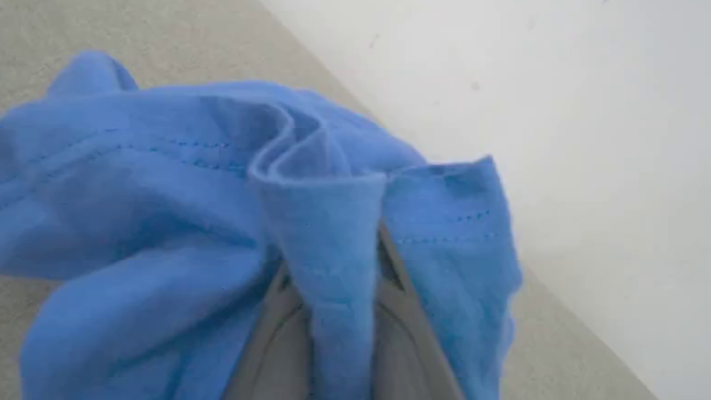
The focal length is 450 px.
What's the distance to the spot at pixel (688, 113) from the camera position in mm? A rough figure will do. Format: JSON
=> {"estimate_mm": 434}
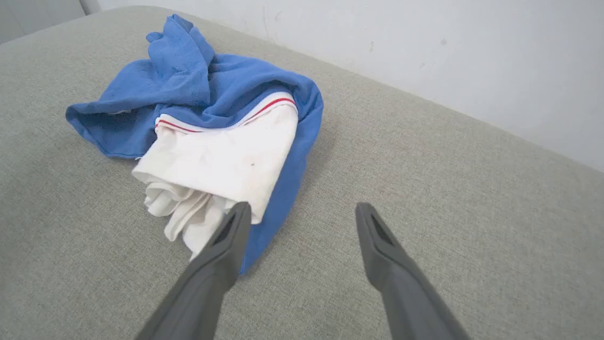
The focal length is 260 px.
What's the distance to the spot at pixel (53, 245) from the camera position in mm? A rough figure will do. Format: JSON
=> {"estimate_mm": 200}
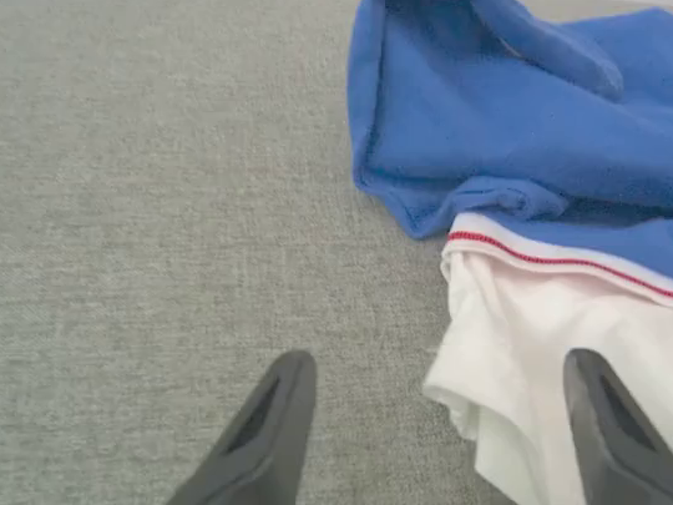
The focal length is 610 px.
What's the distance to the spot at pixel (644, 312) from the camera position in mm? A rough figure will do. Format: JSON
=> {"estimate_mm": 143}
